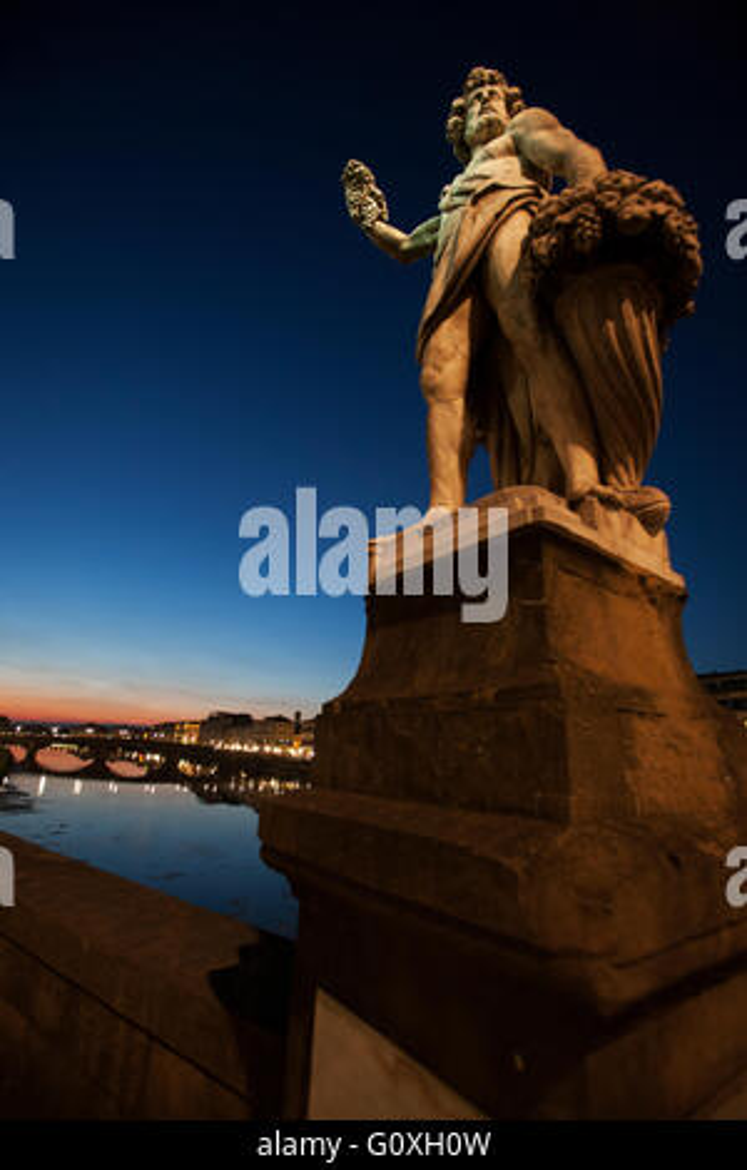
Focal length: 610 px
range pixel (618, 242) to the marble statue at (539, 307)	0.52 m
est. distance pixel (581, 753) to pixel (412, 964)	0.82 m
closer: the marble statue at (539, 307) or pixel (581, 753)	pixel (581, 753)
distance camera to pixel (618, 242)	2.56 m
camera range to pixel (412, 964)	1.85 m
